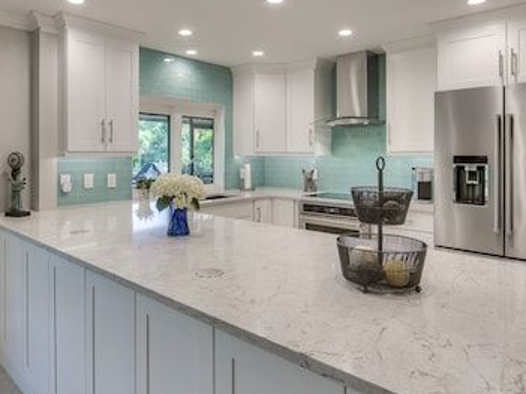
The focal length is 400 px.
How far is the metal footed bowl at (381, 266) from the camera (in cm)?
123.1
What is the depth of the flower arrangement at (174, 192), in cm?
209.8
